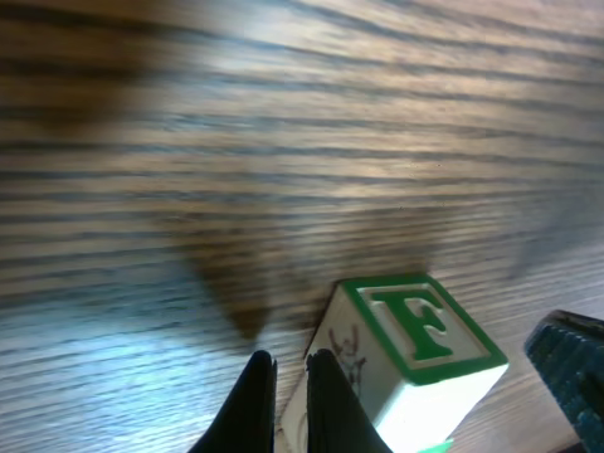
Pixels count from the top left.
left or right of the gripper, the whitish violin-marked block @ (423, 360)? Right
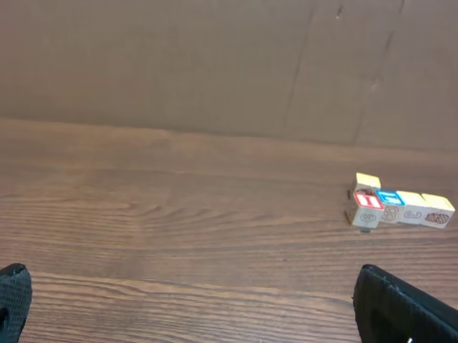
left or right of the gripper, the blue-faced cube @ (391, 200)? Right
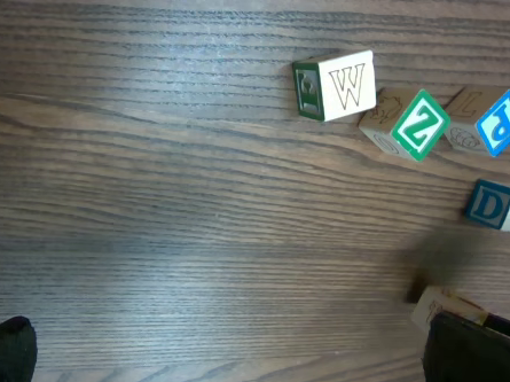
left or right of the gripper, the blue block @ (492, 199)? Right
